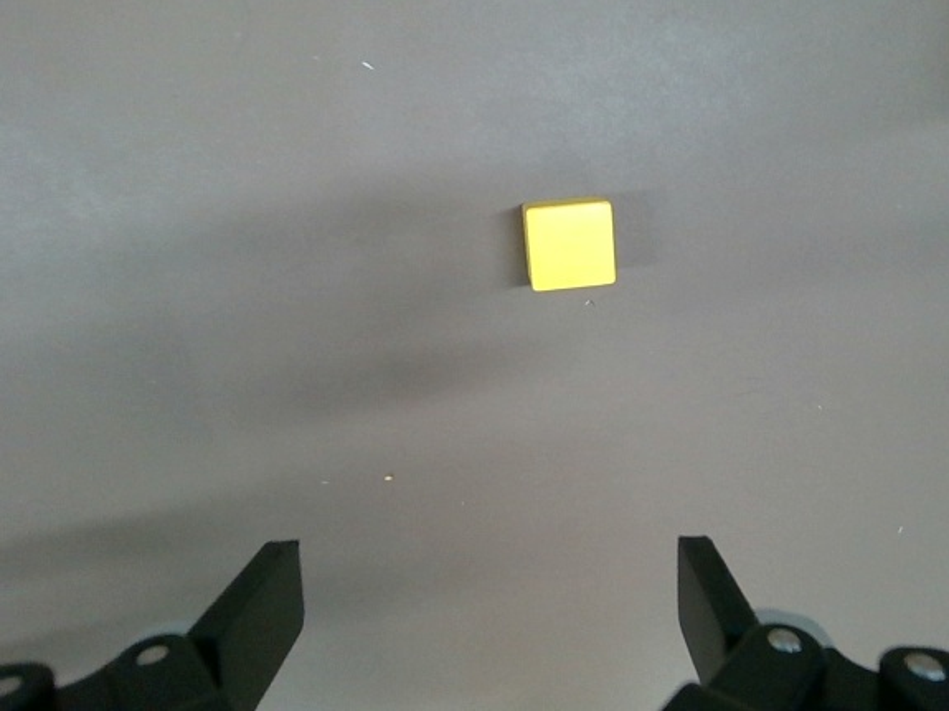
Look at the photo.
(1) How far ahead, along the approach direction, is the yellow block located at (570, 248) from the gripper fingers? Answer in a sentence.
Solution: Along the gripper's pointing direction, the yellow block located at (570, 248) lies ahead of the fingertips by 8.7 in.
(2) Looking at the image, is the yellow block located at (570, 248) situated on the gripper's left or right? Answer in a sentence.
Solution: With respect to the fingers, the yellow block located at (570, 248) is located on the right.
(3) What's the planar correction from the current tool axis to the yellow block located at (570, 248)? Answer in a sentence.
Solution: The in-plane displacement from the gripper axis to the yellow block located at (570, 248) amounts to 1.4 in to the right and 3.0 in up.
